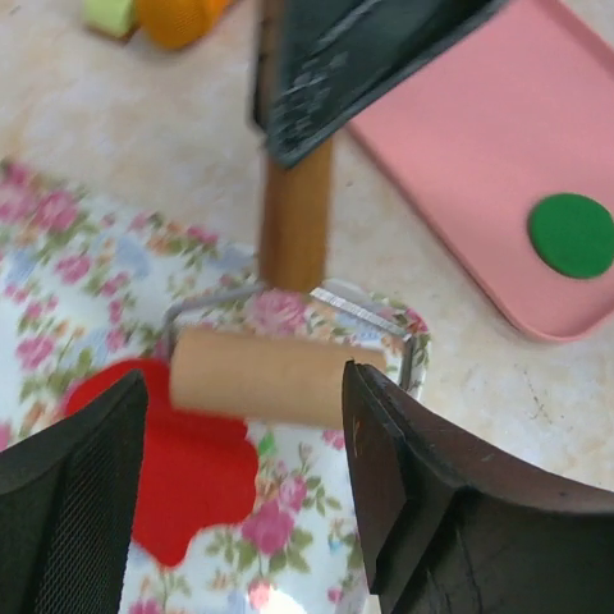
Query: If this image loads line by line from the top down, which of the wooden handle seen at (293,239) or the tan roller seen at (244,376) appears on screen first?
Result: The wooden handle.
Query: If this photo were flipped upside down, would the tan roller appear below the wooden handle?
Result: No.
